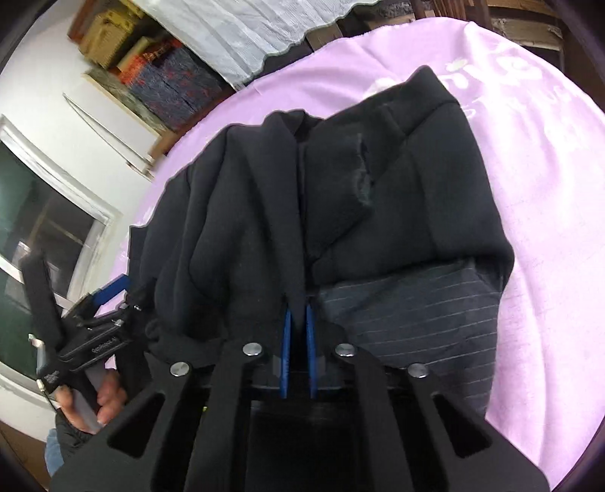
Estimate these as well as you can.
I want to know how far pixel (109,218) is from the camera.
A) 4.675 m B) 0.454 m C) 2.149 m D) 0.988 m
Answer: D
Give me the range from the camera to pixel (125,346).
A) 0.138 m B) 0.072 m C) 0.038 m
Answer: A
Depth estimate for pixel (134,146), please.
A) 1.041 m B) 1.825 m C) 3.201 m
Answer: A
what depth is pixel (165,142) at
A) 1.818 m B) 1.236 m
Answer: B
